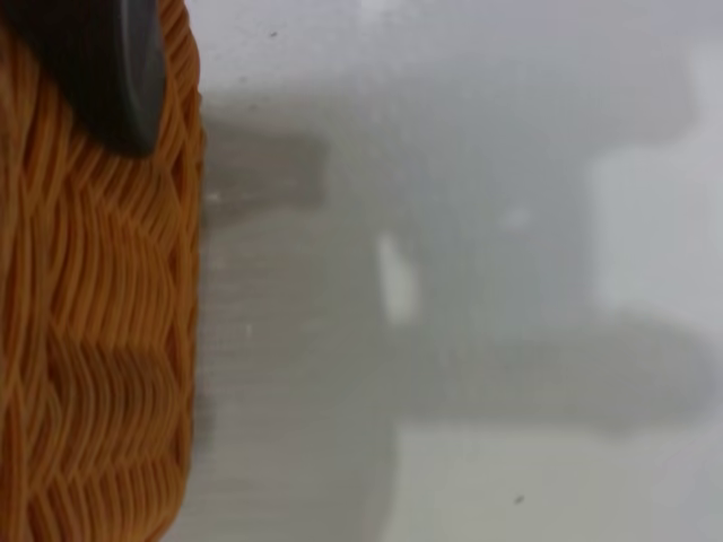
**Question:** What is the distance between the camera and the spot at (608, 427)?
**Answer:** 18.0 centimetres

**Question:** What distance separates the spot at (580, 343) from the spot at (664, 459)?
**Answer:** 3.4 centimetres

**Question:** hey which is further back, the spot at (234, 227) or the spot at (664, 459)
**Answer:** the spot at (234, 227)

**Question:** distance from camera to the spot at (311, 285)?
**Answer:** 20.3 centimetres

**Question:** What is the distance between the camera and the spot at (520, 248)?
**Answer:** 18.9 centimetres

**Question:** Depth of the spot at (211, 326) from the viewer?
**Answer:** 21.0 centimetres

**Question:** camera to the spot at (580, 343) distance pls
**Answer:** 18.3 centimetres

